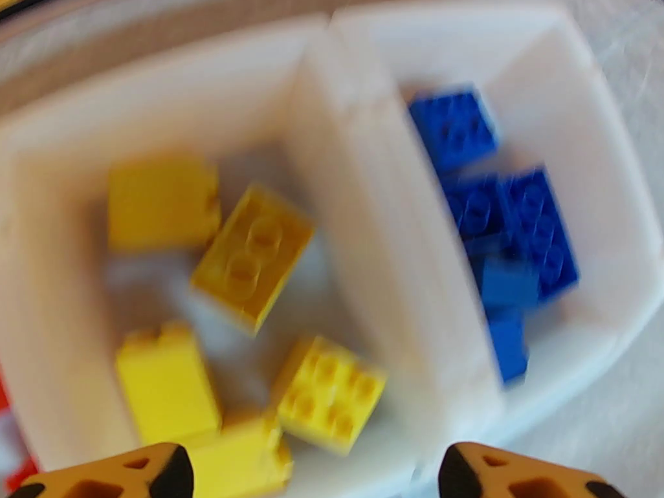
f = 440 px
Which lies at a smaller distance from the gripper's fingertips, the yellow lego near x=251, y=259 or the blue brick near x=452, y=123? yellow lego
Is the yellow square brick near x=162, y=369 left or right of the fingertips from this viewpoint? left
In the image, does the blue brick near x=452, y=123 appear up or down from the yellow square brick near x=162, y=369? up
